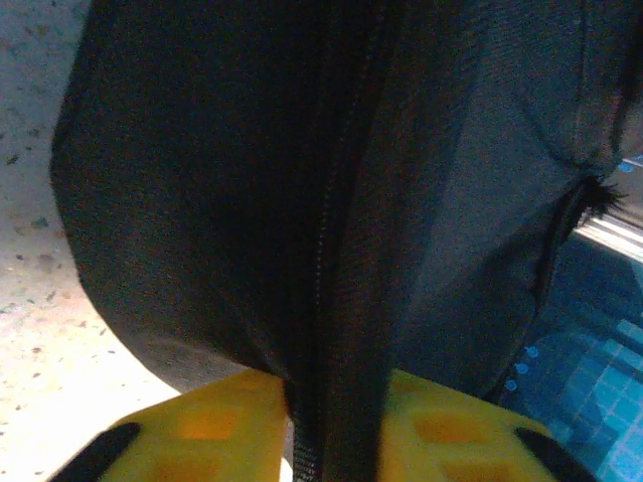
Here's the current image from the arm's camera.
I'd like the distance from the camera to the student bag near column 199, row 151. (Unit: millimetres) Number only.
70
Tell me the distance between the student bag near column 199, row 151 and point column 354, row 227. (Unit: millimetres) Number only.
32
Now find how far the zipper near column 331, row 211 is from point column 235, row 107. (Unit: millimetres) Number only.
25
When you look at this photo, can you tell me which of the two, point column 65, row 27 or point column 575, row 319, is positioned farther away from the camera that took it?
point column 575, row 319
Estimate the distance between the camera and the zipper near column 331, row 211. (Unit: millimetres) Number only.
64
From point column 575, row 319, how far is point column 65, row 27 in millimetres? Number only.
852
